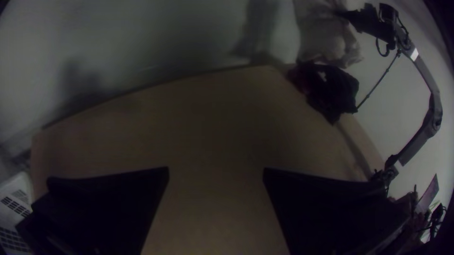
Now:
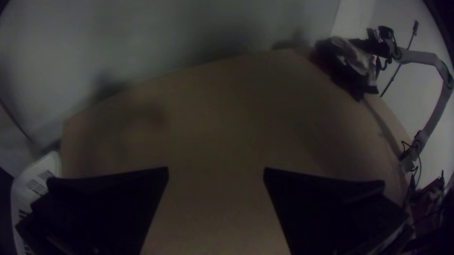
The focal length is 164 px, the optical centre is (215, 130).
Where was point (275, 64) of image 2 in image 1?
[252, 83]
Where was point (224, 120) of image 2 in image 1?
[196, 149]
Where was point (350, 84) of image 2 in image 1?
[326, 106]
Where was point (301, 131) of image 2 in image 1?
[275, 160]
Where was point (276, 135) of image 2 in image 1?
[249, 166]
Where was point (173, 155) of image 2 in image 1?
hidden
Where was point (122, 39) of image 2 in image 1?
[93, 47]
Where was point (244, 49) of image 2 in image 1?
[220, 62]
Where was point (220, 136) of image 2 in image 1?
[192, 168]
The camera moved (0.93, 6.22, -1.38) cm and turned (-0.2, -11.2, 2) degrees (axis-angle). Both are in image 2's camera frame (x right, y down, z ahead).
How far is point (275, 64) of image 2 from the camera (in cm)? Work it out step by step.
Match in image 1: (252, 83)
Lens distortion: too large to triangulate
Depth by eye ≈ 50.6 cm
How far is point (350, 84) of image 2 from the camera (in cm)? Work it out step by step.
Match in image 1: (326, 106)
Lens distortion: too large to triangulate
Depth by eye ≈ 43.2 cm
